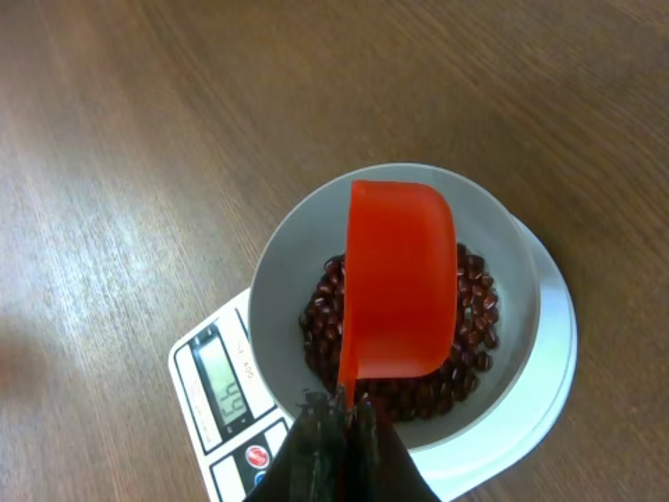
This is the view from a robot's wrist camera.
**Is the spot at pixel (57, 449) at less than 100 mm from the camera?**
No

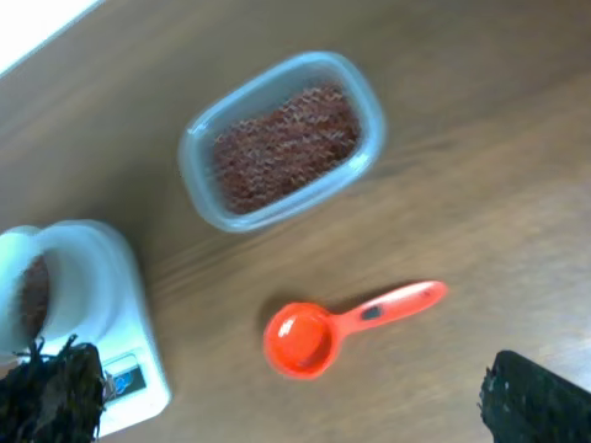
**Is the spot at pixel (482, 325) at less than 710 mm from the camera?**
Yes

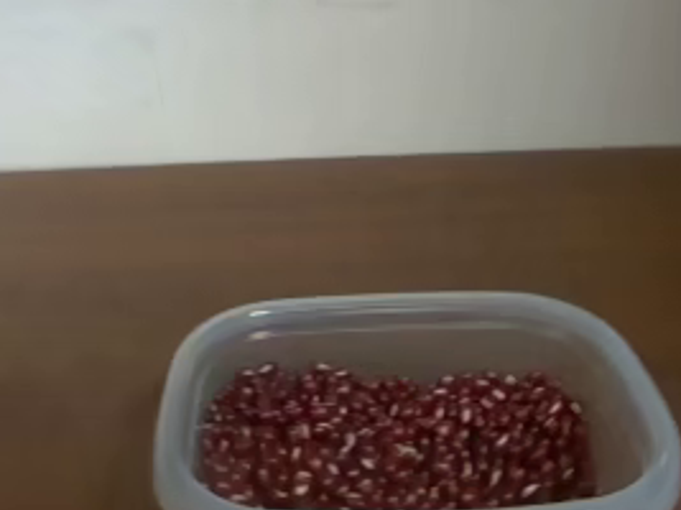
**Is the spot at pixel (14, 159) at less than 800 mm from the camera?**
Yes

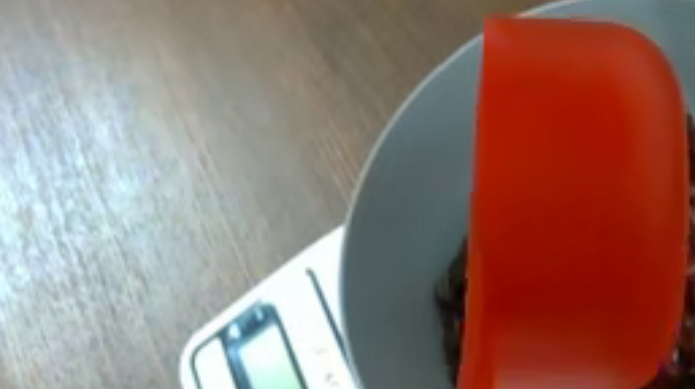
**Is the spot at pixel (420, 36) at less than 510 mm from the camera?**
Yes

